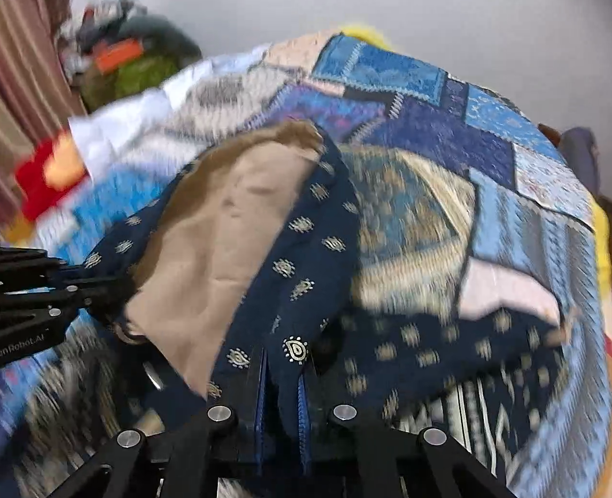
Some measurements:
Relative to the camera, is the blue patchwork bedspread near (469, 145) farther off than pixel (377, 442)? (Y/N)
Y
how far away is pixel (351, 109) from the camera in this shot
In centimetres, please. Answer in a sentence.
Pixel (351, 109) has a depth from the camera of 48.6 centimetres.
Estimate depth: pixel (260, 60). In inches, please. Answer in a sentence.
The camera is separated from pixel (260, 60) by 22.4 inches.
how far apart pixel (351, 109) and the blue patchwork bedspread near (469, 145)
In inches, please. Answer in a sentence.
Pixel (351, 109) and the blue patchwork bedspread near (469, 145) sit about 8.9 inches from each other.
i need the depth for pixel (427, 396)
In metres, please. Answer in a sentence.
From the viewpoint of this photo, pixel (427, 396) is 0.138 metres away.
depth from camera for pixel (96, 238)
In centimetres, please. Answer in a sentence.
Pixel (96, 238) appears at a camera distance of 34.2 centimetres.
